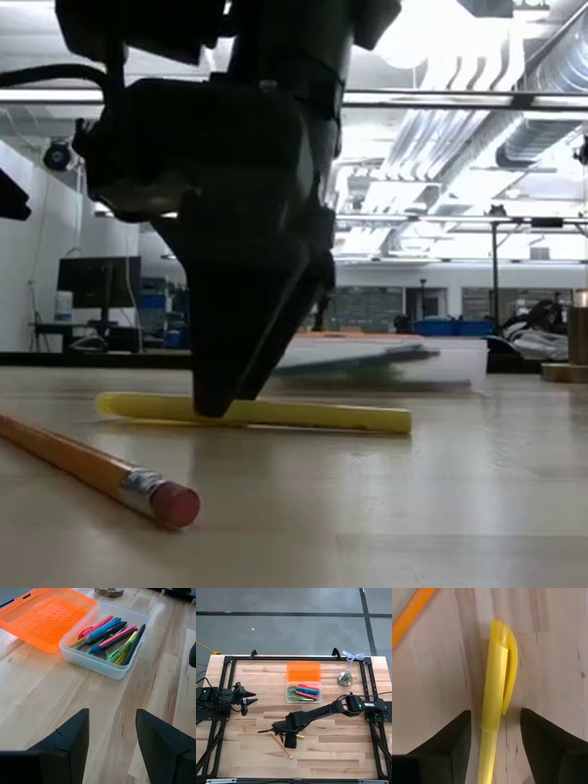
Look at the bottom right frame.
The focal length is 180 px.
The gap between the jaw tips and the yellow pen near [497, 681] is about 41mm.
